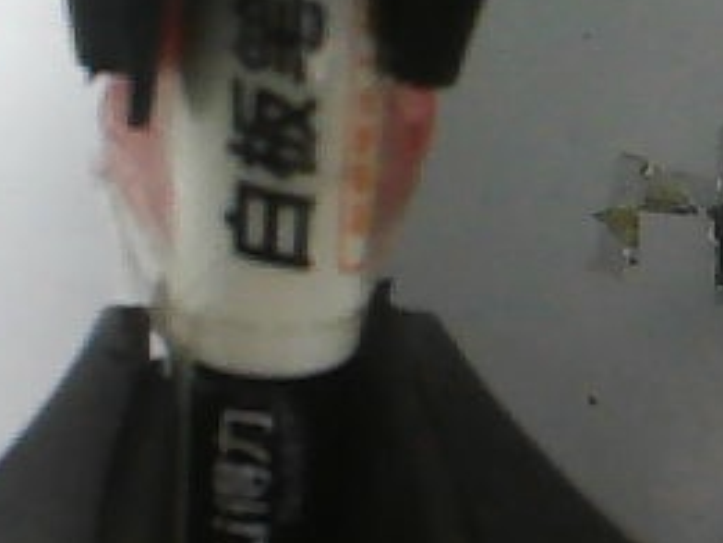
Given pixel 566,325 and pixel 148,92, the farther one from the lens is pixel 566,325.
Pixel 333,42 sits 10cm from the camera.
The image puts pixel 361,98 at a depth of 10cm.
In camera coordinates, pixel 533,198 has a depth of 113cm.
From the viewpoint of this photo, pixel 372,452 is 11cm away.
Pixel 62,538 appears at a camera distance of 8cm.
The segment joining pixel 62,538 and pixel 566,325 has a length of 102cm.
